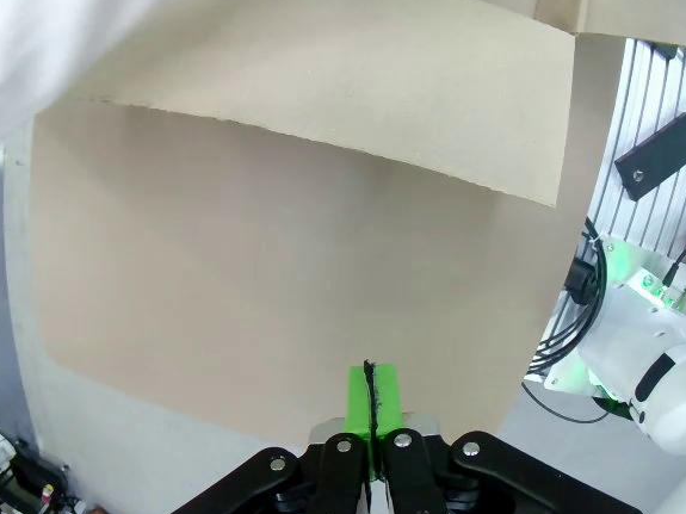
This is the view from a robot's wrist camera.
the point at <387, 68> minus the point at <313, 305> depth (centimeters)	-20.1
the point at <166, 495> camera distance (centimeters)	171.4
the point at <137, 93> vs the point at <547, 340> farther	point at <547, 340>
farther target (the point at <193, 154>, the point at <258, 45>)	point at <193, 154>
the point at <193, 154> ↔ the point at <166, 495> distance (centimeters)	193.6
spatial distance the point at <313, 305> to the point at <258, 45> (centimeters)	26.3
